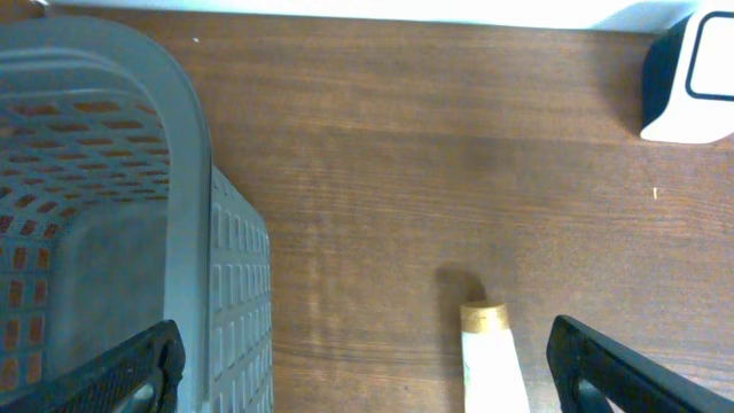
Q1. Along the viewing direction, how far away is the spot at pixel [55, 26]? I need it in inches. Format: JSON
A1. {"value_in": 6.9}

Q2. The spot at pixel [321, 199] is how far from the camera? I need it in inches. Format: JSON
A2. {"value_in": 17.4}

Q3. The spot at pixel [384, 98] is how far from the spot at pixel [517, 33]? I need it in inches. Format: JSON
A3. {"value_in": 7.5}

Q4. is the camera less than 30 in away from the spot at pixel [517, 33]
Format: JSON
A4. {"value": true}

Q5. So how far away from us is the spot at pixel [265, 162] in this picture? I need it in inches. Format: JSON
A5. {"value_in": 17.7}

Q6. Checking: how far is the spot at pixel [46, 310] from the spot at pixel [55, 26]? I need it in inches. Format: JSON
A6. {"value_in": 14.2}

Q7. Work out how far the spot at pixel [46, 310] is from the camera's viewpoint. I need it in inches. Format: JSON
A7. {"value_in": 15.8}

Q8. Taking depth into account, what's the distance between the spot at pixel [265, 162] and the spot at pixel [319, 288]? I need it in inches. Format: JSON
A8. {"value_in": 6.4}

